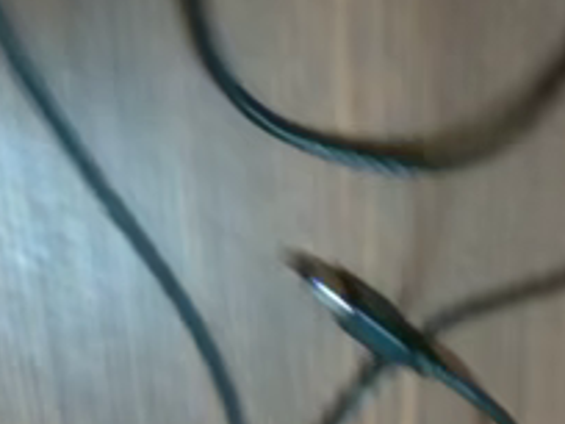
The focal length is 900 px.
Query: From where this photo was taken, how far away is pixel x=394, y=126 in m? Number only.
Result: 0.251
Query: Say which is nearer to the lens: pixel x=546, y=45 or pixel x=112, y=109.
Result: pixel x=112, y=109
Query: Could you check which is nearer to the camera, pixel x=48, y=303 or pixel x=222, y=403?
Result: pixel x=48, y=303
